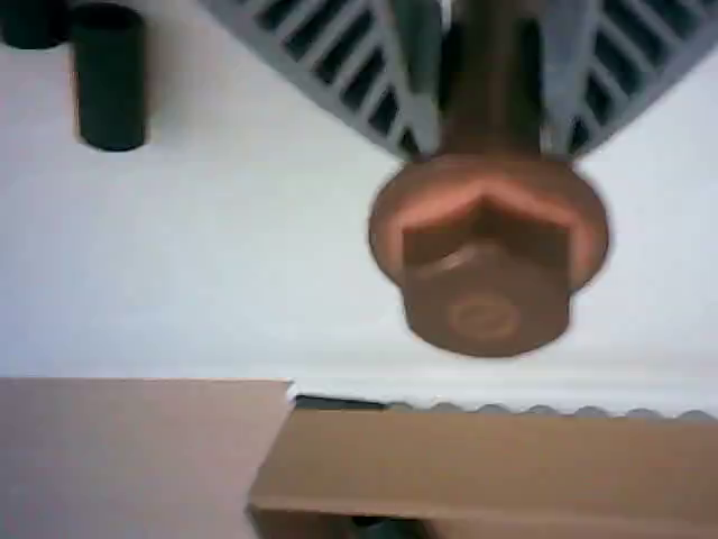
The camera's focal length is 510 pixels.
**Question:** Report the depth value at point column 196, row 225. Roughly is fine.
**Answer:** The depth is 248 mm.

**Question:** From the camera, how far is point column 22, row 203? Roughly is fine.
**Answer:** That's 234 mm.

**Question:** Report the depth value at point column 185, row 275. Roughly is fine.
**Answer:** About 252 mm from the camera.

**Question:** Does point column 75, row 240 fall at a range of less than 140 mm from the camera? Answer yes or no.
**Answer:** no

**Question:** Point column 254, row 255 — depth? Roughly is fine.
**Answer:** Looks like 252 mm.

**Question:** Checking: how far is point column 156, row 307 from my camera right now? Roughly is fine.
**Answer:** Its depth is about 246 mm.

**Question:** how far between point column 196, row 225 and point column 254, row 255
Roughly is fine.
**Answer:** It's about 31 mm.

